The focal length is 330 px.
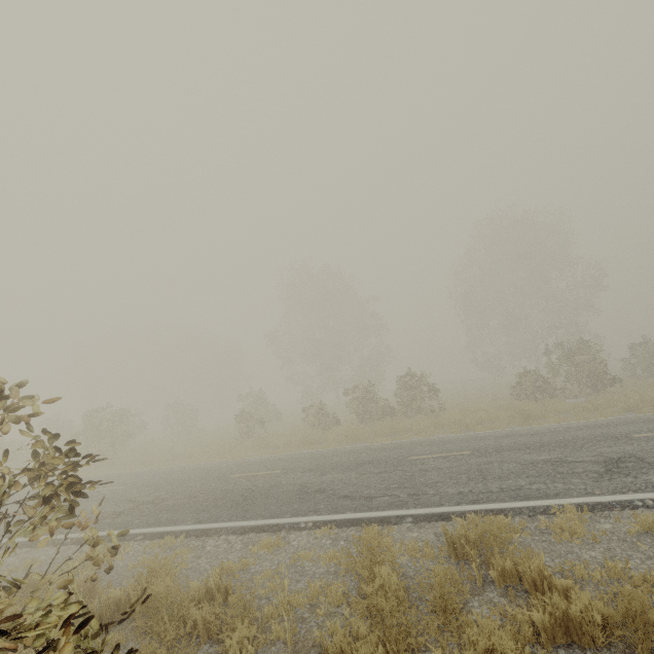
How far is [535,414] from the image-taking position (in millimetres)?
14710

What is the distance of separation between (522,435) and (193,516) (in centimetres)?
1000

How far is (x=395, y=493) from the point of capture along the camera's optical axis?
23.8 ft

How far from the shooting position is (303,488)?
27.7 ft

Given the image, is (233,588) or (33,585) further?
(33,585)

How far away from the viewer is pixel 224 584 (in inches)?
182

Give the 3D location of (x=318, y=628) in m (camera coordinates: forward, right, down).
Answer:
(3.81, -0.10, 3.51)

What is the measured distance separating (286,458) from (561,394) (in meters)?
19.2

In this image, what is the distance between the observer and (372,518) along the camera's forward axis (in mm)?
6296

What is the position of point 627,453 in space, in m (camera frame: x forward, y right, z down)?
(7.41, 6.78, 2.88)

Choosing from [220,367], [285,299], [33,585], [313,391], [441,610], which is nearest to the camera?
[441,610]

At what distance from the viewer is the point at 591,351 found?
63.5 feet

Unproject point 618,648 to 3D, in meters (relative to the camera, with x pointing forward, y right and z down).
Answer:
(3.01, 2.67, 2.96)

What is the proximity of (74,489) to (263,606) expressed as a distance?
9.36ft

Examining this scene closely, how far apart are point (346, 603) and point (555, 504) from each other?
4115 mm

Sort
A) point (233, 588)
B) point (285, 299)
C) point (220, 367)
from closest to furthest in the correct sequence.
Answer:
point (233, 588)
point (285, 299)
point (220, 367)

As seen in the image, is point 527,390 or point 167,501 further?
point 527,390

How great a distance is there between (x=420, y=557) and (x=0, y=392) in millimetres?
5659

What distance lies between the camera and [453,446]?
10460mm

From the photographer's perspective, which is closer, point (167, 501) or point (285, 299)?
point (167, 501)

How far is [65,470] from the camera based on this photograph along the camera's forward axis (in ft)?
13.0
